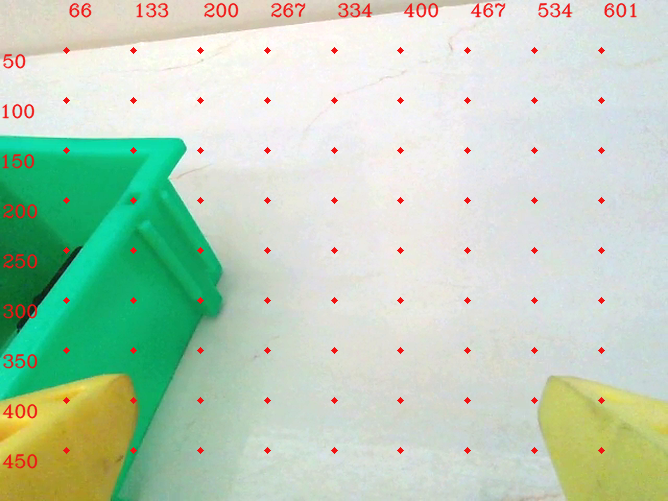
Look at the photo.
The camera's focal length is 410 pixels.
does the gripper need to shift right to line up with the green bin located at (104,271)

Nope.

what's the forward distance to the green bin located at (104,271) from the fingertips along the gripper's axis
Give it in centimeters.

4.4

